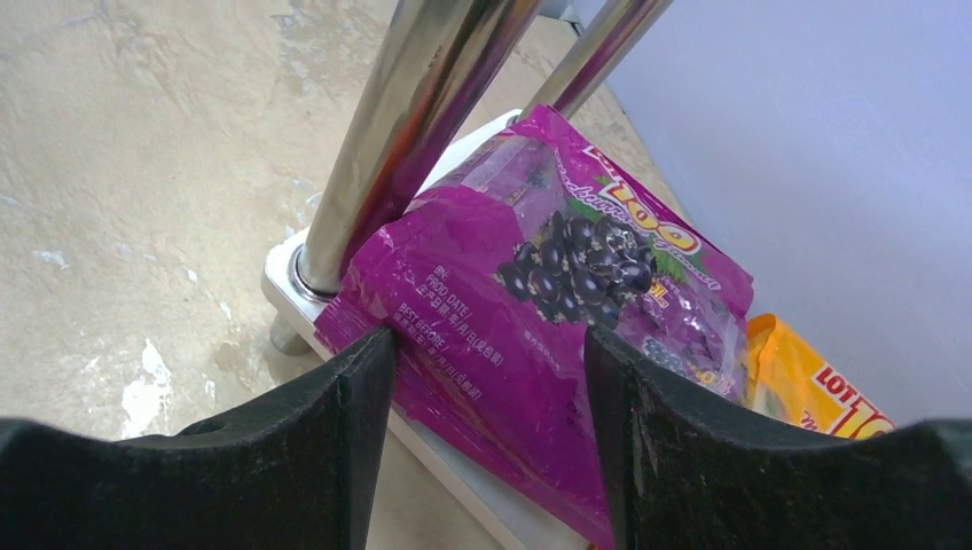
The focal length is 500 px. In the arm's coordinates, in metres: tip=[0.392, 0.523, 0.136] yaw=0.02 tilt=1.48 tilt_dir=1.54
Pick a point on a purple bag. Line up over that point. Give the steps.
Purple bag: pixel (550, 298)
Going straight down, the gripper lands at: (490, 334)
Gap right in the picture ≈ 0.022 m
Gap up in the picture ≈ 0.019 m
Picture right, in the arm's axes = (cos(yaw), sin(yaw)) = (cos(0.02), sin(0.02)) = (1.000, 0.020)
Picture up, in the arm's axes = (-sin(yaw), cos(yaw)) = (-0.020, 1.000)
Move = gap right · picture right + gap up · picture up = 0.022 · (1.000, 0.020) + 0.019 · (-0.020, 1.000) = (0.022, 0.019) m
New position = tip + move = (0.392, 0.523) + (0.022, 0.019) = (0.414, 0.542) m
Distance to move = √(0.022² + 0.019²) = 0.029 m
Lined up before moving (within 0.02 m)? 0.029 ≥ 0.02, so no
